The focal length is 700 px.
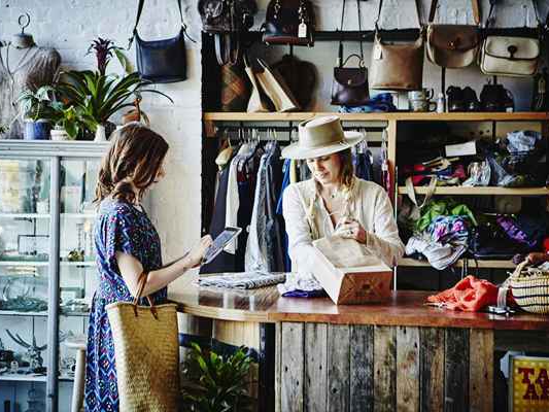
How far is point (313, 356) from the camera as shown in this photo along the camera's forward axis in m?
2.66

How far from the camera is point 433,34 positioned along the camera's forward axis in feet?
16.0

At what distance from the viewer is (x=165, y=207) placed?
5.13m

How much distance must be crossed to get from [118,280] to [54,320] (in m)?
2.11

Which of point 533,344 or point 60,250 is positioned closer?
point 533,344

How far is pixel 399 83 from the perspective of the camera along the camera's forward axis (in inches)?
193

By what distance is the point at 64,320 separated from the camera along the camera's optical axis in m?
4.72

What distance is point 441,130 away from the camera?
5313 mm

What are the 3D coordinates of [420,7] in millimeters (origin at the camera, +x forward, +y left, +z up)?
(5091, -1063, 1441)

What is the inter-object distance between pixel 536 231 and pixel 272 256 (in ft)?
6.09

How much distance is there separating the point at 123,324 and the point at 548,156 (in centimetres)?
363

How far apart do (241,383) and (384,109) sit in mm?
2863

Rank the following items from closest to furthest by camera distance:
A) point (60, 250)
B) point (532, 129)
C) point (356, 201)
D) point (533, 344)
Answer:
point (533, 344)
point (356, 201)
point (60, 250)
point (532, 129)

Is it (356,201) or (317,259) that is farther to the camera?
(356,201)

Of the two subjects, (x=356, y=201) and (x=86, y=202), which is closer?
(x=356, y=201)

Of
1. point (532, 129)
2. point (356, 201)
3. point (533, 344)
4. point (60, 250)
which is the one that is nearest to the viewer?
point (533, 344)

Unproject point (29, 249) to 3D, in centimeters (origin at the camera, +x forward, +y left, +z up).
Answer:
(474, 167, -30)

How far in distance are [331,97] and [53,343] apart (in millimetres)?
2695

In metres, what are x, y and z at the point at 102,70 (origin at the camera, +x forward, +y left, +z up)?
(4.81, 1.19, 0.94)

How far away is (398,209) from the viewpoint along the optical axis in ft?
16.9

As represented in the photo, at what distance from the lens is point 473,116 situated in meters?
4.97

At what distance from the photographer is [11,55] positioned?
5129 mm

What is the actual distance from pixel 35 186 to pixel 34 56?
42.9 inches
